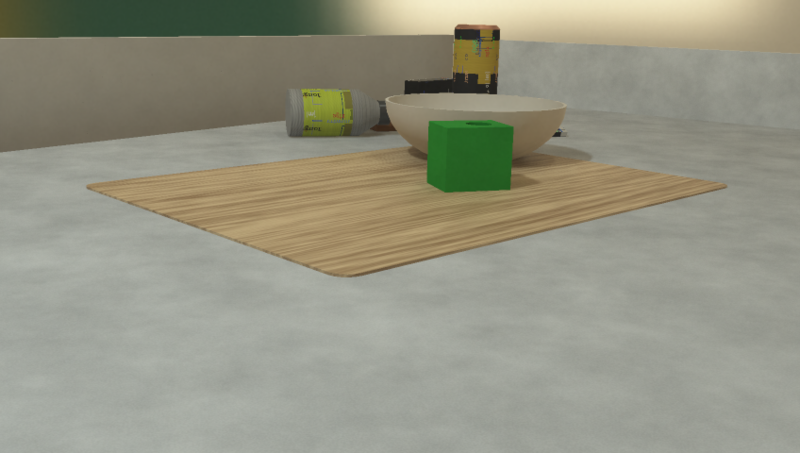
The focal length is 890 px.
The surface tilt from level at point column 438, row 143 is 90 deg.
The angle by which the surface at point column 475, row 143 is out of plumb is 0 deg.
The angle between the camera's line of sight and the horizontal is 14 deg.
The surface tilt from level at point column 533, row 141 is 50 deg.
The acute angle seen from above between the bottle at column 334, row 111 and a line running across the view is 14 deg.
